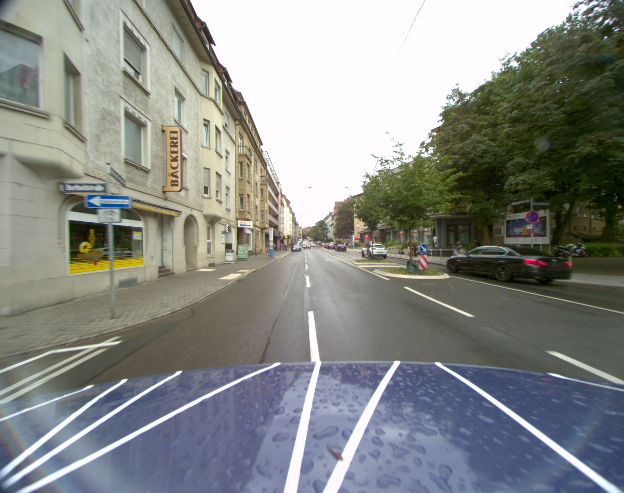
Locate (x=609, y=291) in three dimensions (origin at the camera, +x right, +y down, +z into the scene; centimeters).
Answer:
(1027, 154, 772)

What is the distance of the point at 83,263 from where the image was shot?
7095 mm

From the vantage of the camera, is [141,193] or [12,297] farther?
[141,193]

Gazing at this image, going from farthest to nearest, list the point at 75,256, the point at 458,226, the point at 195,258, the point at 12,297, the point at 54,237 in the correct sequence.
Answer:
1. the point at 458,226
2. the point at 195,258
3. the point at 75,256
4. the point at 54,237
5. the point at 12,297

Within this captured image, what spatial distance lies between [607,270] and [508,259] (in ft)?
25.7

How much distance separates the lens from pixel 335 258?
2538 centimetres

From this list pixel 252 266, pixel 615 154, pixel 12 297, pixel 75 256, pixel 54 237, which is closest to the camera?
pixel 12 297

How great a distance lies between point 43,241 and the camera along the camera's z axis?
19.9 ft

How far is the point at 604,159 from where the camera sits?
8.19m

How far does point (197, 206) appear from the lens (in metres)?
14.2

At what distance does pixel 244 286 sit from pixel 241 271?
576 centimetres

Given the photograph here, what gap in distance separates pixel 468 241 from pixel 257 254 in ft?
88.4

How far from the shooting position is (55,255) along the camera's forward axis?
6.35m

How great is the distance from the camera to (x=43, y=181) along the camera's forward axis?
236 inches

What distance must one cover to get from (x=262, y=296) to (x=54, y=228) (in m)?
5.73

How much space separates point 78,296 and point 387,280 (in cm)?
1021

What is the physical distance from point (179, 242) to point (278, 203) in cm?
4633

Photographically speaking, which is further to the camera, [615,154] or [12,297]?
[615,154]

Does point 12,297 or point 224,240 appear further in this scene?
point 224,240

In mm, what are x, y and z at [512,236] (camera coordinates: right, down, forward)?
(13584, -714, 15314)

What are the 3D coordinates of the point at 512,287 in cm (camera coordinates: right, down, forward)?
(726, 147, 820)

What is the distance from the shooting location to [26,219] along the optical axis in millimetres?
5703

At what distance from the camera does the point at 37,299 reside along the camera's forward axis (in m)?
5.87
